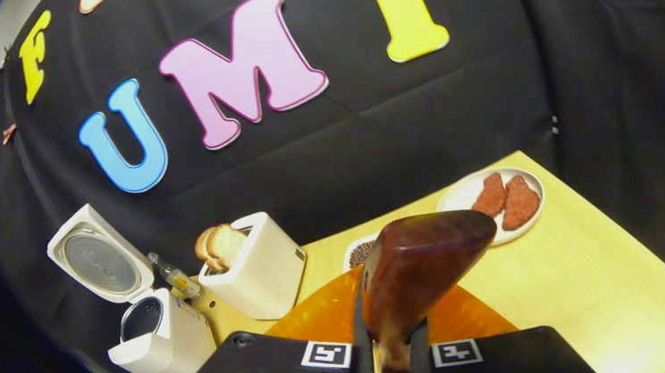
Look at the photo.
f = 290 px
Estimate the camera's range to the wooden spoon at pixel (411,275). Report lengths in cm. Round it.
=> 6cm
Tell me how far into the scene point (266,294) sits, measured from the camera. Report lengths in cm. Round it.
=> 50cm
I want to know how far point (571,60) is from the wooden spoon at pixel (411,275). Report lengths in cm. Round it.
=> 82cm
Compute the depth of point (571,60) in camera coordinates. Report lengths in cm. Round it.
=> 48cm
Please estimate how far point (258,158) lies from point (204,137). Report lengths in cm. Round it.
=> 16cm
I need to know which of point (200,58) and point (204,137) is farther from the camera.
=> point (204,137)
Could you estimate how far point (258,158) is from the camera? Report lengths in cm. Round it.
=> 70cm
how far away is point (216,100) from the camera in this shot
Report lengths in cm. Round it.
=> 63cm
